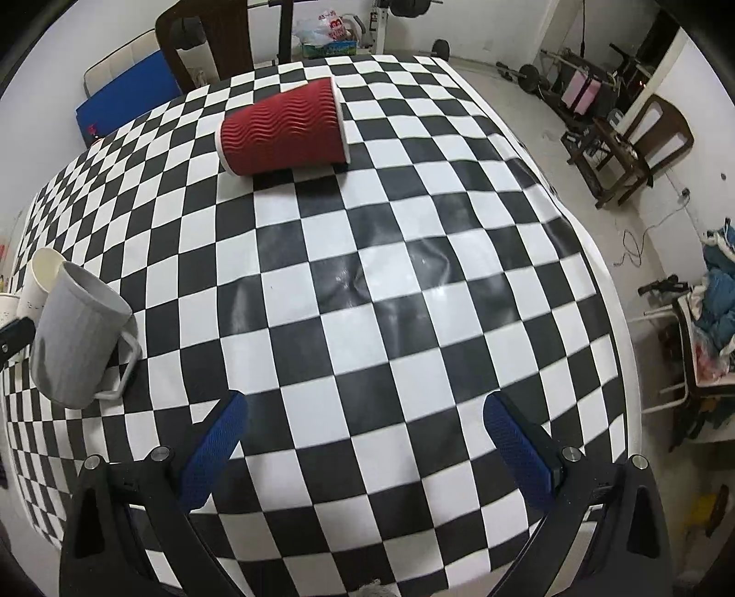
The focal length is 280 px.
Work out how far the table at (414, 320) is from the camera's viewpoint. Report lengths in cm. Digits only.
20.1
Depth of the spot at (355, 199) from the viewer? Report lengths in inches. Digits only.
9.0
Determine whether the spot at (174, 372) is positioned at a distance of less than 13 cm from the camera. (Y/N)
N.
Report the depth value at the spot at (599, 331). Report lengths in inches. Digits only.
8.0
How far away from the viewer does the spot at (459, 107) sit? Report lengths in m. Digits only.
0.286
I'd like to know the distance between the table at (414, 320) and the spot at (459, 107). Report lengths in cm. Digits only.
30.1
